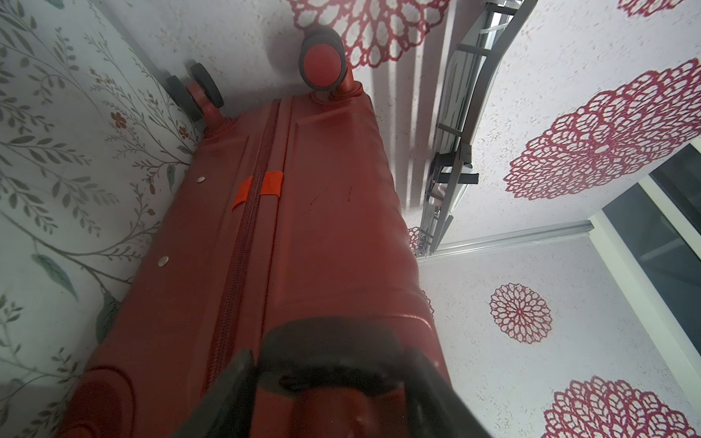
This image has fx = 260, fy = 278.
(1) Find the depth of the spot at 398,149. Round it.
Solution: roughly 0.50 m
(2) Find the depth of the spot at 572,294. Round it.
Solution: roughly 0.83 m
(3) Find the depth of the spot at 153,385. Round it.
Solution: roughly 0.16 m
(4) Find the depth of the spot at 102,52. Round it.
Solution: roughly 0.22 m
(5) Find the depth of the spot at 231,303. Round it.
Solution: roughly 0.17 m
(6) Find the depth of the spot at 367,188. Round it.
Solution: roughly 0.22 m
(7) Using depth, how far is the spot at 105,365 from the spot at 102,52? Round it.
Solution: roughly 0.25 m
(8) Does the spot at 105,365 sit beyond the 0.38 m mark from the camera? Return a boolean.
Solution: false
